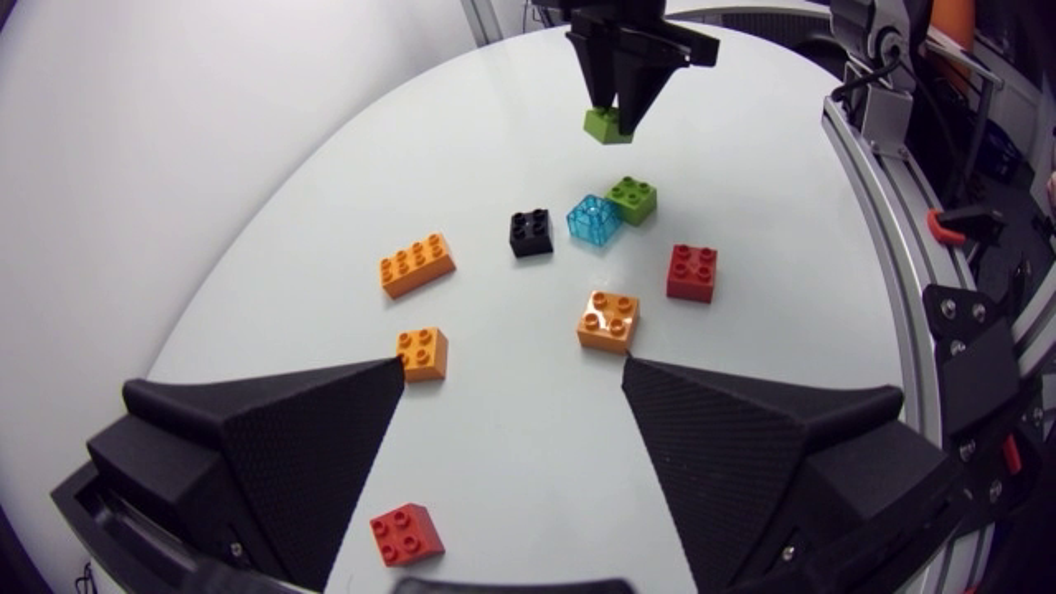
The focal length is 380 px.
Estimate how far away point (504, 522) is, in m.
0.172
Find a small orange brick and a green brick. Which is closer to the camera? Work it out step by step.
Small orange brick: pixel (419, 345), depth: about 24.7 cm
Green brick: pixel (632, 195), depth: about 27.8 cm
Comparison: 24.7 < 27.8
Closer: small orange brick
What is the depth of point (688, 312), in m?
0.223
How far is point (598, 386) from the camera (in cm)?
21.1
